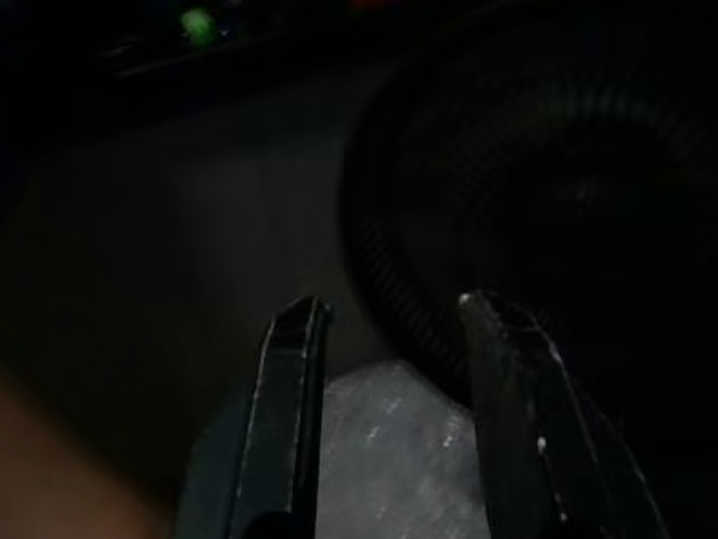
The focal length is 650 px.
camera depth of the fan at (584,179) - 0.394 meters
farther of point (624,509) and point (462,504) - point (462,504)
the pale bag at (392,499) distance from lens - 0.597 meters
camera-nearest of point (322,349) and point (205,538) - point (205,538)
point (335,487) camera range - 0.626 meters
